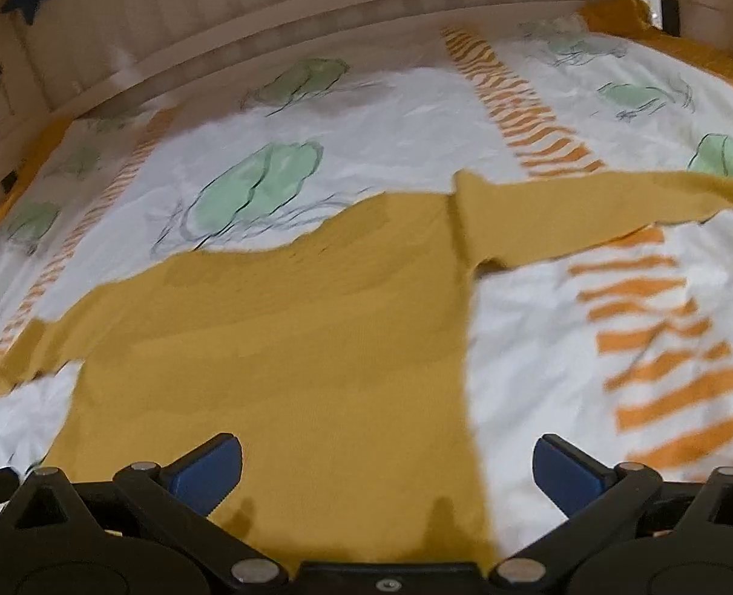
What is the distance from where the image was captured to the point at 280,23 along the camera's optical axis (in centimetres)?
112.6

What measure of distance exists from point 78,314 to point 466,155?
0.54 m

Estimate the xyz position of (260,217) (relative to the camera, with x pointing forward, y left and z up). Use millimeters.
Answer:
(576, 139, 106)

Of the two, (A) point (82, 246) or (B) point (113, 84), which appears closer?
(A) point (82, 246)

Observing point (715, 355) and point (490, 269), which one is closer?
point (715, 355)

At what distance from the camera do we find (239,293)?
1.438ft

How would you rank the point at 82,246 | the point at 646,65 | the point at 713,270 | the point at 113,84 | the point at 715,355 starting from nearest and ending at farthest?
the point at 715,355 < the point at 713,270 < the point at 646,65 < the point at 82,246 < the point at 113,84

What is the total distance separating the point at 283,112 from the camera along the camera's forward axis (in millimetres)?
914

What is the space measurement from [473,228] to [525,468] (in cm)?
21.9

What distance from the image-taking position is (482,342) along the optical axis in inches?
12.10

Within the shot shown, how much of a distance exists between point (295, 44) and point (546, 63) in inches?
30.08

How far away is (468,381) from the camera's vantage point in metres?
0.28

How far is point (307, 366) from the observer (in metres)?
0.34

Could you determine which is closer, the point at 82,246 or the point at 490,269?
the point at 490,269

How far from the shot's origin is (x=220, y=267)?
1.618ft

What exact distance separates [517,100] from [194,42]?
1020 mm

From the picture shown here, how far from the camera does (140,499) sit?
0.07 meters

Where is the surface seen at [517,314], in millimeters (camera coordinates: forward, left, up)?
(320, -111, -12)

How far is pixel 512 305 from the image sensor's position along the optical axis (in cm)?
33.0

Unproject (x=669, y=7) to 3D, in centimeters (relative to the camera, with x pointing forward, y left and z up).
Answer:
(74.6, -71.9, 74.0)

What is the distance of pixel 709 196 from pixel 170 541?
0.49 m

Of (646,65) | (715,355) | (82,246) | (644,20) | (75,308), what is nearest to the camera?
(715,355)

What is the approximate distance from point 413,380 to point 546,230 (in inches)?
7.58
